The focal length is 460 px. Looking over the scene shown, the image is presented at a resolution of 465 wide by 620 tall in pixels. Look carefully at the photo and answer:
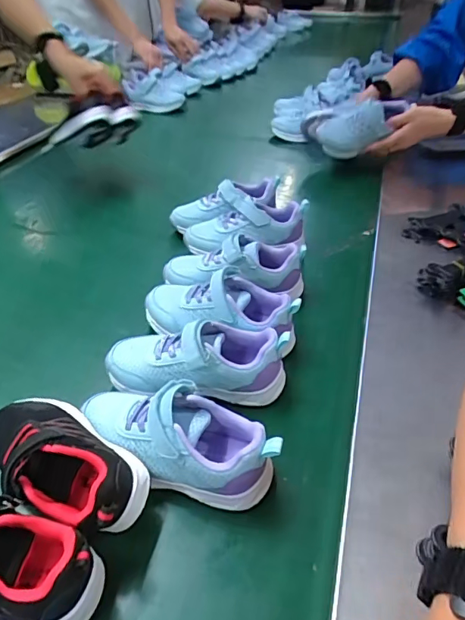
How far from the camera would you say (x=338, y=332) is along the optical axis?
1.839 feet

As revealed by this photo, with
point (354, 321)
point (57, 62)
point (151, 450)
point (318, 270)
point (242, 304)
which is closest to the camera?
point (151, 450)

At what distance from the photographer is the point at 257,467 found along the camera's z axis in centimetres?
36.6

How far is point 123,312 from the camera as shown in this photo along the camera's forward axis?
59.0cm

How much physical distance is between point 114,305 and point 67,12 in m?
1.75

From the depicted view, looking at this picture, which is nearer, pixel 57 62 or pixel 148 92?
pixel 57 62

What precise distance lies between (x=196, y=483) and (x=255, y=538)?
6.3 cm

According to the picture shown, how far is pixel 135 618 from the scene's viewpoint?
326 millimetres

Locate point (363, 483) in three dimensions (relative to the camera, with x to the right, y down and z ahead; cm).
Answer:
(10.6, 14.0, 37.4)

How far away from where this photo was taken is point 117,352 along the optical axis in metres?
0.48

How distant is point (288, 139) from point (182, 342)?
92.6 centimetres

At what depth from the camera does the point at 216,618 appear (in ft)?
1.05

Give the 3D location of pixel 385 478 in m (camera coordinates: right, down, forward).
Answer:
(0.125, 0.138, 0.379)

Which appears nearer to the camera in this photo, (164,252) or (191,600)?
(191,600)

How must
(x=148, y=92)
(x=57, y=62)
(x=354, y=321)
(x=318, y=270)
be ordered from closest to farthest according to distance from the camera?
(x=354, y=321)
(x=318, y=270)
(x=57, y=62)
(x=148, y=92)

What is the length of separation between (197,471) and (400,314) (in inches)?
13.05

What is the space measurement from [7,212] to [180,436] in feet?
2.11

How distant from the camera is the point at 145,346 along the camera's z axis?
47.7 centimetres

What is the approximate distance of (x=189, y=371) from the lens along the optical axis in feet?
1.45

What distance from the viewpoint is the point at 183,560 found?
1.172ft

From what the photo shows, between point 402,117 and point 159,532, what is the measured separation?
34.70 inches

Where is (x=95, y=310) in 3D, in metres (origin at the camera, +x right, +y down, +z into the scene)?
(-0.173, 0.000, 0.588)
